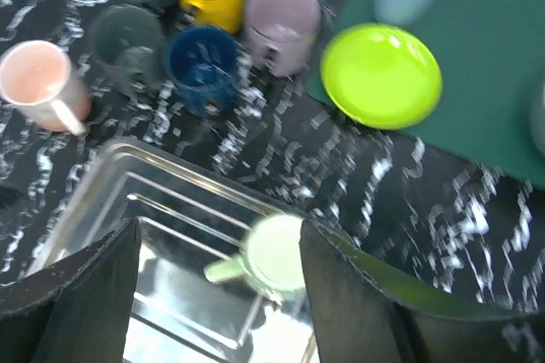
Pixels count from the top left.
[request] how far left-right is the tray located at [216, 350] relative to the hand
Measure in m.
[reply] 0.007 left
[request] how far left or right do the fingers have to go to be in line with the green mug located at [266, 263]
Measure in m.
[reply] 0.043 right
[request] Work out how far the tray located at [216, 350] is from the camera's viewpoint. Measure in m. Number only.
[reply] 0.445
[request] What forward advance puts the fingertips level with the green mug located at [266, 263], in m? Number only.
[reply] 0.102
